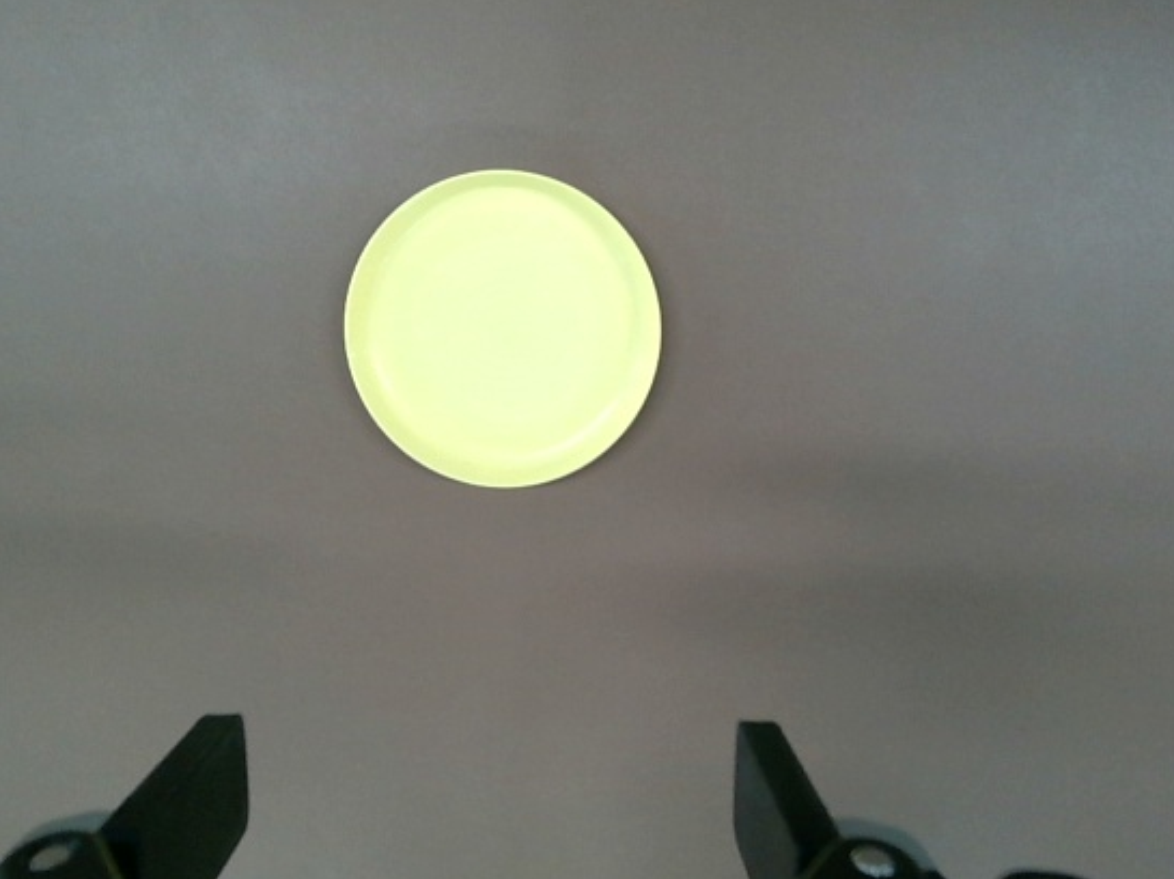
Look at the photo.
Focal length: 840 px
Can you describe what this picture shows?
A round, pale yellow-green plate lies on a plain grey surface, with two dark gripper fingers at the bottom edge.

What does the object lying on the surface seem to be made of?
It looks like it is made of smooth plastic.

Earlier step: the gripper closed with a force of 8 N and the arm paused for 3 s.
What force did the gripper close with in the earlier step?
The gripper closed with a force of 8 N.

Give me the width of the yellow plate at [500, 328], please.
Maybe 18.9 cm.

